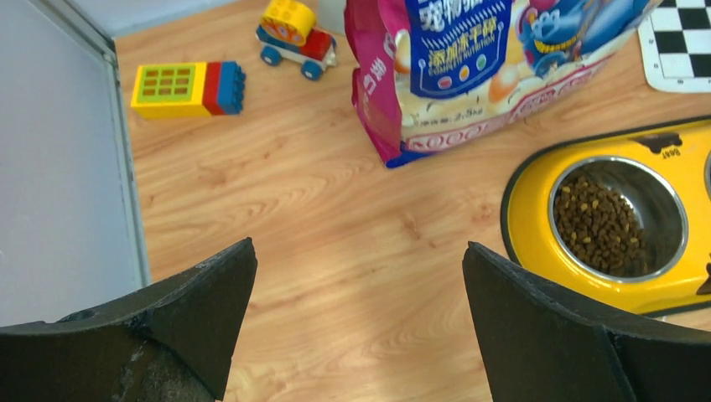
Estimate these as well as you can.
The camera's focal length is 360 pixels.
How far laterally do the gripper fingers have to travel to be aligned with the feeder? Give it in millimetres. Format: JSON Positive means left.
Answer:
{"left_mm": -315}
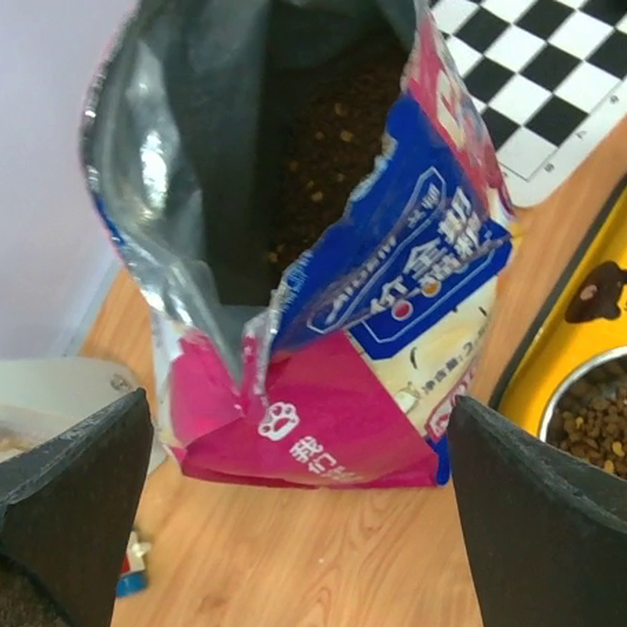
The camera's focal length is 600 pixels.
How far laterally do the gripper fingers have to travel to be aligned with the bear logo seen at column 595, row 302? Give it in millimetres. Format: JSON Use signs: + is left.
Answer:
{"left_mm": -198}
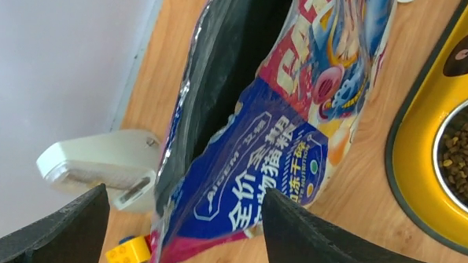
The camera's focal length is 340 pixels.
How far laterally do the gripper fingers have to travel to be aligned with the bear logo? Give it in millimetres. Format: JSON Use signs: + is left.
Answer:
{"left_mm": -286}
